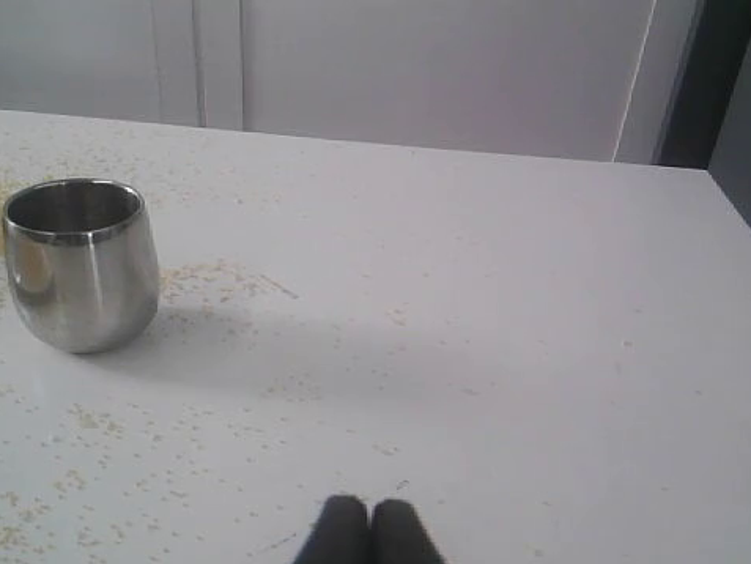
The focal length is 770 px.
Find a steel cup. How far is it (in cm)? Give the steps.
Pixel: (81, 262)
Endpoints: (68, 178), (95, 352)
Size in pixels = sqrt((95 - 68)**2 + (352 - 178)**2) = 176 px
Real size ~ 9.7 cm
Distance = focal length * real size / size in pixels = 770 * 9.7 / 176 = 42.4 cm
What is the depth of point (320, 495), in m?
0.357
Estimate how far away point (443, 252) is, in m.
0.549
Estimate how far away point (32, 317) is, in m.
0.412
